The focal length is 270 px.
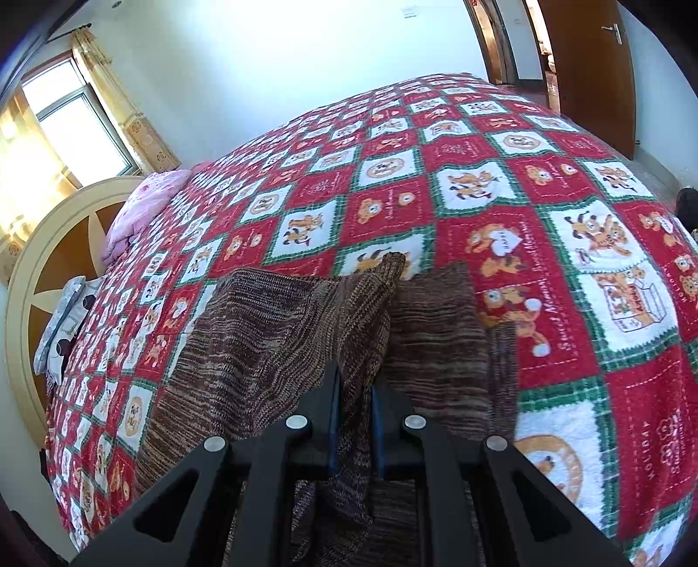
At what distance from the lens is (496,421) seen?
10.6cm

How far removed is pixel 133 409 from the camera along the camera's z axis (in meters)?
0.23

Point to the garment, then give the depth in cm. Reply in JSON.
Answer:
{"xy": [279, 332], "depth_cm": 17.2}

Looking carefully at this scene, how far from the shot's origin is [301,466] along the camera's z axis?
6.2 centimetres

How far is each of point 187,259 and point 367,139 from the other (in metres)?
0.38

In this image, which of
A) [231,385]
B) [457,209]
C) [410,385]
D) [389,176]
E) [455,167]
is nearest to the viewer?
[410,385]

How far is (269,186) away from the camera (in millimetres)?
431

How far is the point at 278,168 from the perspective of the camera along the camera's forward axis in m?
0.49

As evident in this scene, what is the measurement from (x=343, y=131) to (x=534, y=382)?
0.61m

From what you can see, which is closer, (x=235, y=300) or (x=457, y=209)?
(x=235, y=300)

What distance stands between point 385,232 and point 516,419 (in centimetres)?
18.7

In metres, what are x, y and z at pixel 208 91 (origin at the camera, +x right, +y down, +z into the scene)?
(-1.132, -1.642, 1.398)

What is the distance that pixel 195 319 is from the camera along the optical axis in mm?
275

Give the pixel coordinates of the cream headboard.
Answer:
(39,271)

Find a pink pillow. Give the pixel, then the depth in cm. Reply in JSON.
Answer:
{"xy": [144, 205], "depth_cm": 98.2}

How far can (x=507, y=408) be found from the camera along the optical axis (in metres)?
0.11

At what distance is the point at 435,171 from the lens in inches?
10.60

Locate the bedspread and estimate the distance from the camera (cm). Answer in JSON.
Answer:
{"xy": [524, 218], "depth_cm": 18.3}

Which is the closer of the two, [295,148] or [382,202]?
[382,202]

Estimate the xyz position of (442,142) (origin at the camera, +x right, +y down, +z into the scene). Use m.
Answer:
(0.123, -0.216, 0.307)

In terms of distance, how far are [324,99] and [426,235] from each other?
196.4cm
